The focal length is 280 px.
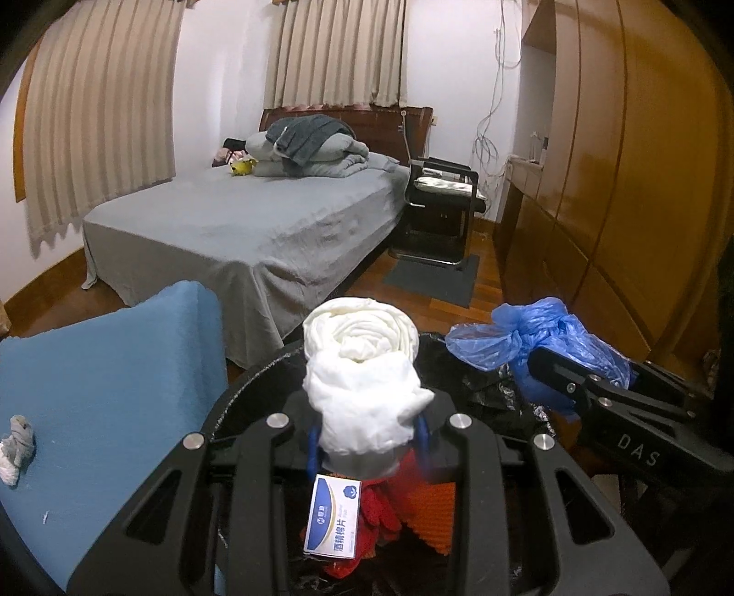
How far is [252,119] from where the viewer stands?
97.23 inches

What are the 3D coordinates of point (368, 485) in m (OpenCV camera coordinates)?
(-0.002, 0.218, 0.281)

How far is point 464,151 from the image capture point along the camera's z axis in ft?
6.787

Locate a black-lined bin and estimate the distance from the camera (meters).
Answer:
(257, 380), 0.263 meters

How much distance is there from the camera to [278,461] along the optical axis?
6.5 centimetres

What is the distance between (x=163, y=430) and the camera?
20.0 cm

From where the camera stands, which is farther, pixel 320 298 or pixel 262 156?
pixel 262 156

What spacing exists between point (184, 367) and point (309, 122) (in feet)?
5.217

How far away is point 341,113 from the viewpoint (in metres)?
2.177

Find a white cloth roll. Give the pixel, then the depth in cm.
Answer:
(365, 380), 8.8 cm

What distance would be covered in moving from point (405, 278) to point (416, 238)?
0.554 metres

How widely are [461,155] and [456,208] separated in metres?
0.977

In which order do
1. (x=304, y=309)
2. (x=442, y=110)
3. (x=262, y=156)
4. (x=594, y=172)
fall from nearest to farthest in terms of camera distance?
1. (x=594, y=172)
2. (x=304, y=309)
3. (x=262, y=156)
4. (x=442, y=110)

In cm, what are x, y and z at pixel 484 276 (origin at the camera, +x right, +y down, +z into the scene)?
(71.8, -15.3, 166.4)

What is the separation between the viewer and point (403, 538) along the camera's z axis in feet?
0.750

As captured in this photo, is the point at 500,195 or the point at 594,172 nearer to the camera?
the point at 594,172

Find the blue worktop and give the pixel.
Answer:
(115, 366)

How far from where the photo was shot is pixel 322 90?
2096 mm

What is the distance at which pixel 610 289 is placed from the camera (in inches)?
17.12

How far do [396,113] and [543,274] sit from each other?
1936 mm
